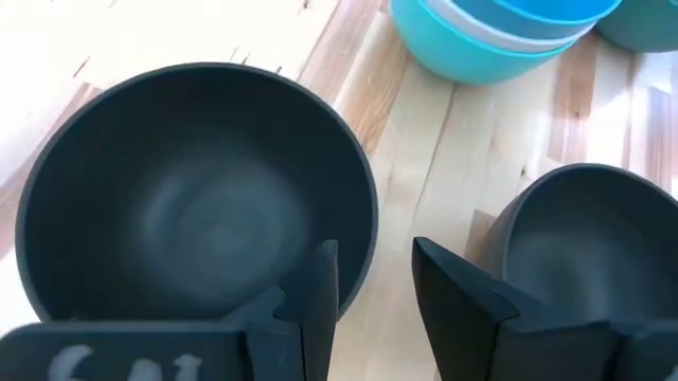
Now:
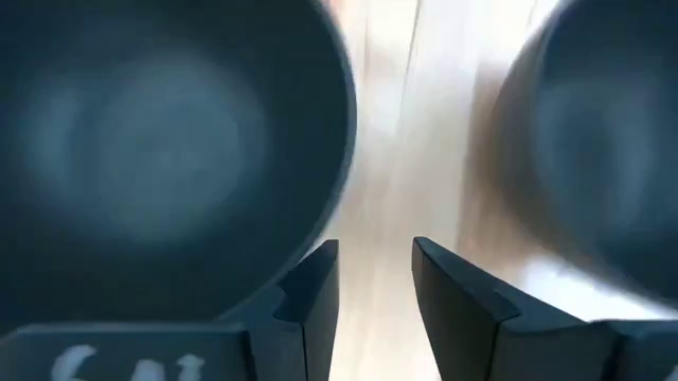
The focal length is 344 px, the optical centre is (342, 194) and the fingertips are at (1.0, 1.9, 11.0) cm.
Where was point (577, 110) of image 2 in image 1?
[550, 254]
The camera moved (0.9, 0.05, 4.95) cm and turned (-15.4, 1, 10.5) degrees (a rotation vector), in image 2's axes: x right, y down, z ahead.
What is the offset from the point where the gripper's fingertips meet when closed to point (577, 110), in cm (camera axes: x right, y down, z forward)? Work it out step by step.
Match in image 1: (550, 254)
Lens distortion: small
Corrected for the turn = (550, 254) rotated by (15.4, -1, -10.5) degrees = (542, 123)
Shift in x = 542 - 577 = -35 px
Pixels from centre = 542 - 342 = 200 px
Depth = (focal length * move right - pixels from centre * move ahead) / shift = (344 * 0.9 - 200 * 4.95) / (-35) = (309.6 - 990) / (-35) = -680.4 / (-35) = 19.4 cm
Right of the camera ≈ 13.4 cm
Down from the camera ≈ -4.8 cm
From the fingertips = (right, down, depth) - fingertips = (13.4, -4.8, 19.4) - (1.0, 1.9, 11.0) = (12.4, -6.7, 8.4) cm
Between the fingers? no
